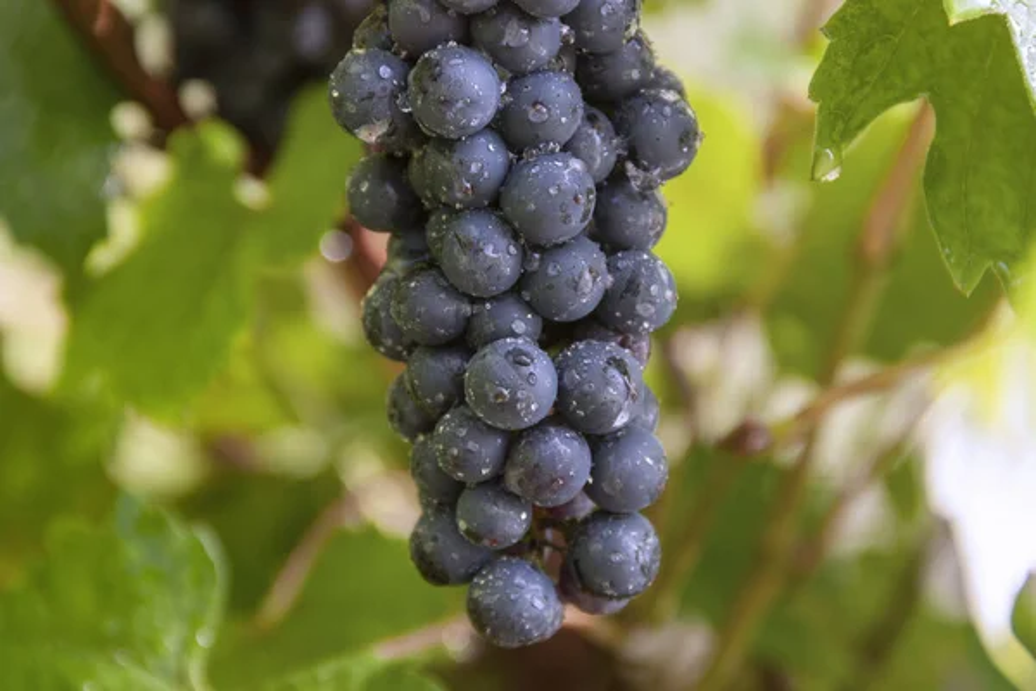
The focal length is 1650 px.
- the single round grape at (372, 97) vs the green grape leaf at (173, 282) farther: green grape leaf
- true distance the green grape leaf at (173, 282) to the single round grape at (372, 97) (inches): 4.8
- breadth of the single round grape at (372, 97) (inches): 0.6
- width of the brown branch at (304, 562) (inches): 0.2
